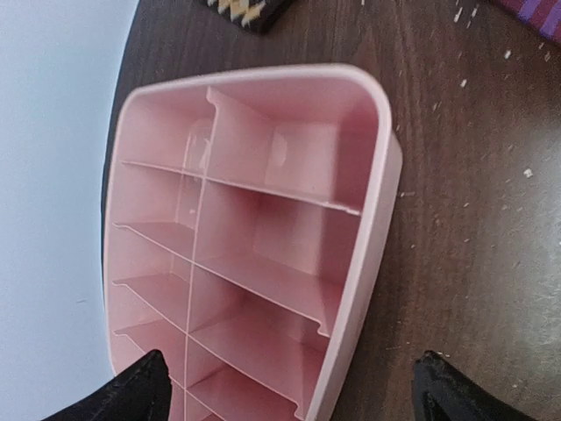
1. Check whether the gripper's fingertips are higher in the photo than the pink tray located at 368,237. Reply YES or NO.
NO
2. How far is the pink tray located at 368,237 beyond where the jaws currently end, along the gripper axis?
1.5 in
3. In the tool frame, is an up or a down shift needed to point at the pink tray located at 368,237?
up
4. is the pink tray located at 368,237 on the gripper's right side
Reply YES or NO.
YES
